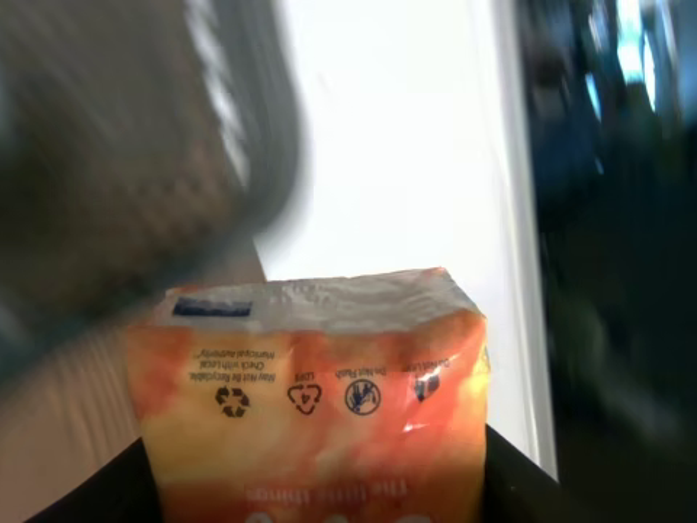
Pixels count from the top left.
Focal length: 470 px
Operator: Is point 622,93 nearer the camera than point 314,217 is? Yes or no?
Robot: Yes.
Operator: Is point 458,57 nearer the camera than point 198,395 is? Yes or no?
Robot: No.
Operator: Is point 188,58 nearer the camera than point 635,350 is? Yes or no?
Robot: Yes.
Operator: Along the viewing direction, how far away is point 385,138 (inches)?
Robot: Close to 21.8 inches.
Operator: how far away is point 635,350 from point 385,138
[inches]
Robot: It's about 16.2 inches.
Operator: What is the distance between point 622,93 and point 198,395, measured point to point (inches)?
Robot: My estimate is 23.2 inches.
